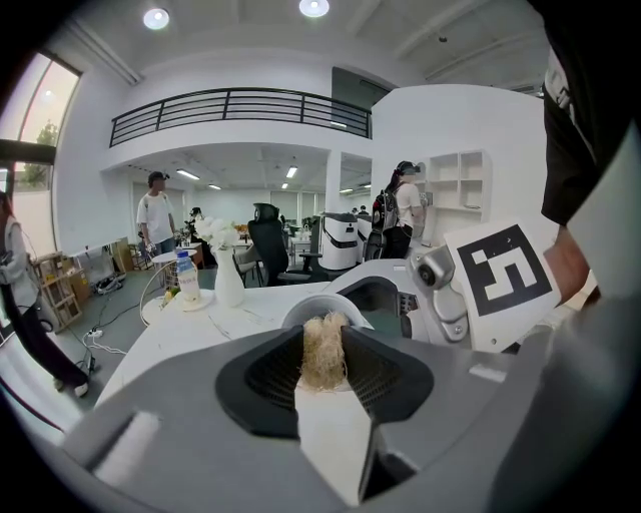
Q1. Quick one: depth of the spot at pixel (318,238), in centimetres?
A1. 233.6 cm

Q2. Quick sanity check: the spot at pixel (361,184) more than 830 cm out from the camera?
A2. No

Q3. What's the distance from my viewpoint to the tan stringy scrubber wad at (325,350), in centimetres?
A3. 9.8 cm

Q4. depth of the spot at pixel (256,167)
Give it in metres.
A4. 3.951 m

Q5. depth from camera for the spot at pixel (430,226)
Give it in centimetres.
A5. 172.2 cm

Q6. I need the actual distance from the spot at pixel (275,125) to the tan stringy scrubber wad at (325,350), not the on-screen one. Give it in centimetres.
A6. 328.3 cm

